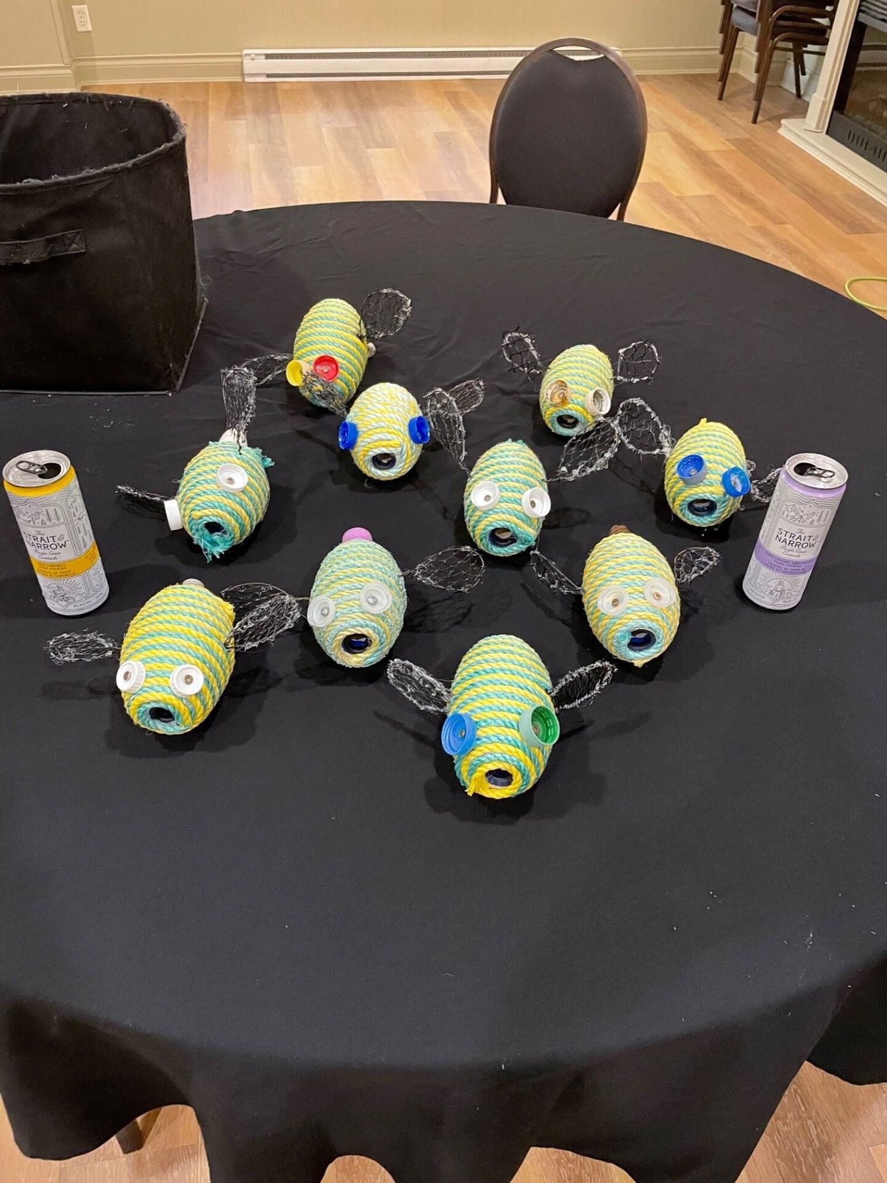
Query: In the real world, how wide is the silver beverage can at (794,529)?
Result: 5.7 cm.
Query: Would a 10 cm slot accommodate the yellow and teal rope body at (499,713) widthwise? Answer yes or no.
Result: Yes.
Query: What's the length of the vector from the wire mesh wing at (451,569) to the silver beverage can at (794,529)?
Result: 32.3 cm.
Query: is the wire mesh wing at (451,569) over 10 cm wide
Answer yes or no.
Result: No.
